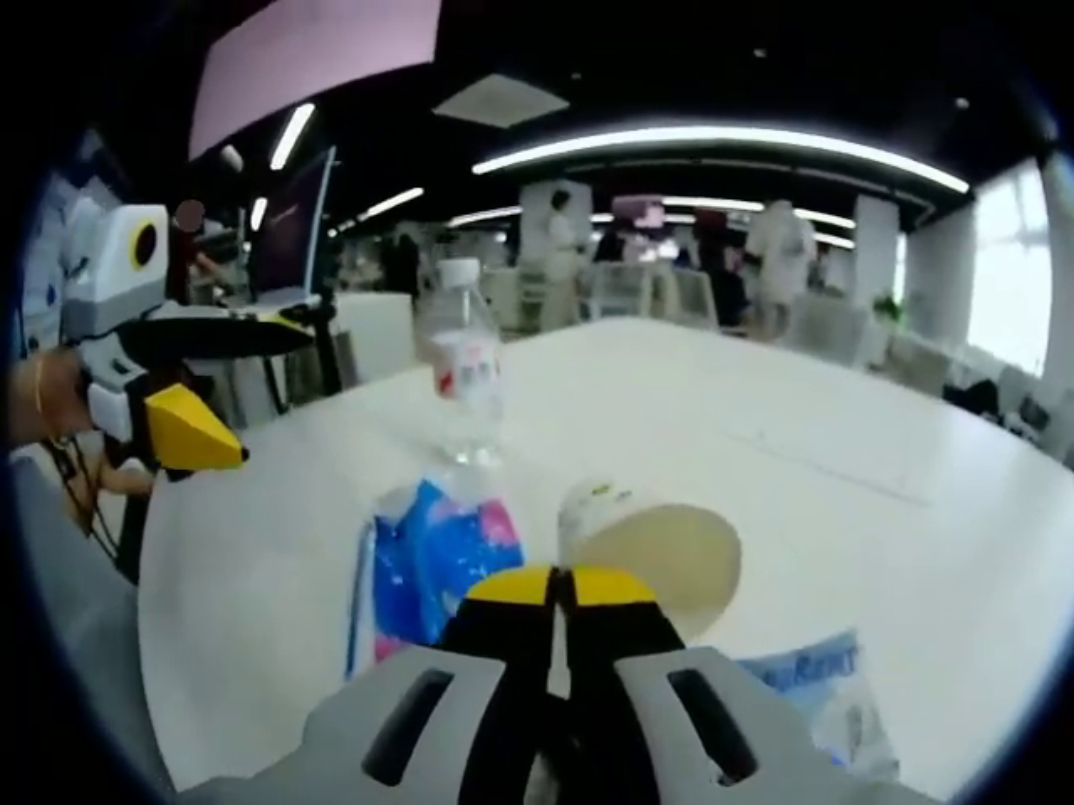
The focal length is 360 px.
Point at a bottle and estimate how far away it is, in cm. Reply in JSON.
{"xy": [457, 327], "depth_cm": 27.1}
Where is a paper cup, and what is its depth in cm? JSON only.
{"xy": [677, 545], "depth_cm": 11.7}
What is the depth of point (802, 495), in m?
0.26
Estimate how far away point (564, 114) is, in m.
3.16
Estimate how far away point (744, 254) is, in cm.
208.0
